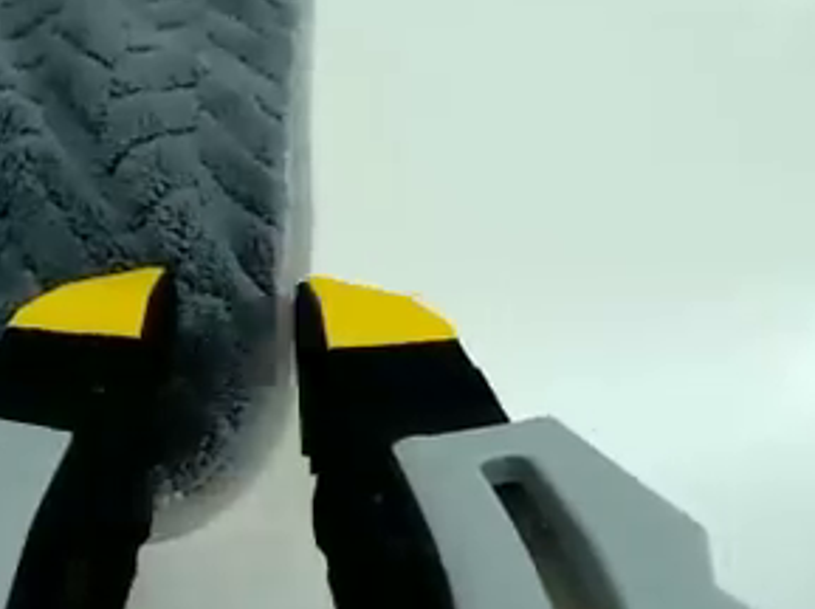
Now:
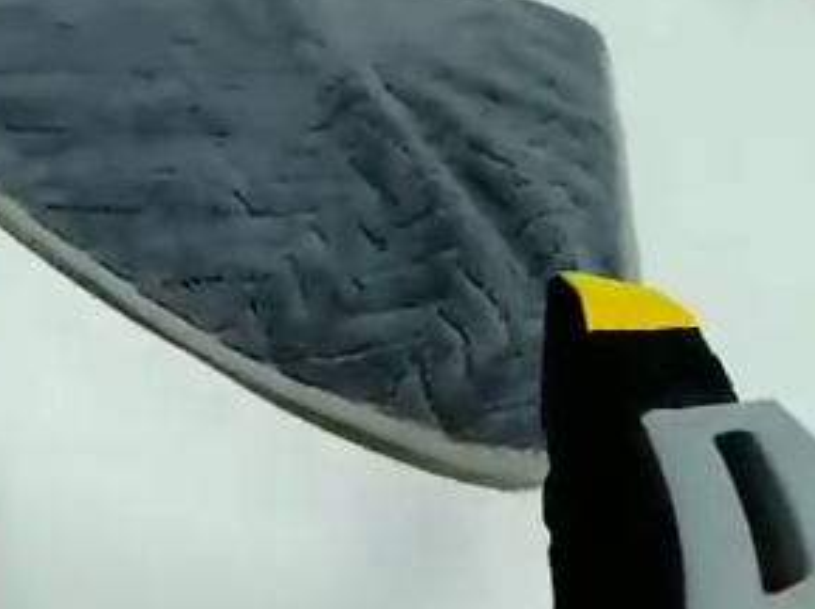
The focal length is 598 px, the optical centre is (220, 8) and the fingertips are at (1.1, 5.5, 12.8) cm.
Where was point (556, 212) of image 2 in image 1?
[171, 134]
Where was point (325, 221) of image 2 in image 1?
out of view
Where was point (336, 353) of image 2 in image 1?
out of view
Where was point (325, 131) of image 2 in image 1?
out of view
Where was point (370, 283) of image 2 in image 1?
out of view
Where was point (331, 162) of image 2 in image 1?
out of view
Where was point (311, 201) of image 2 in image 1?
out of view
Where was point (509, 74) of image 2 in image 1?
out of view
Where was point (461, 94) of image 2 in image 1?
out of view
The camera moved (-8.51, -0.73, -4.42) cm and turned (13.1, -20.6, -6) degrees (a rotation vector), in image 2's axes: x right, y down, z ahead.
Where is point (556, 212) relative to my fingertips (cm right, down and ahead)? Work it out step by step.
Same point in image 1: (171, 134)
Lens distortion: too large to triangulate
Depth: about 18.0 cm
Right of the camera: about 12.0 cm
Down from the camera: about 7.3 cm
Offset = (right, down, depth) - fingertips = (12.0, 7.3, 18.0) - (1.1, 5.5, 12.8) = (10.9, 1.8, 5.2) cm
Between the fingers? no
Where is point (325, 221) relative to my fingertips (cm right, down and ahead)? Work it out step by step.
Same point in image 1: out of view, so can't triangulate
Depth: about 18.4 cm
Right of the camera: about 3.4 cm
Down from the camera: about 6.9 cm
Offset = (right, down, depth) - fingertips = (3.4, 6.9, 18.4) - (1.1, 5.5, 12.8) = (2.3, 1.4, 5.6) cm
Between the fingers? no
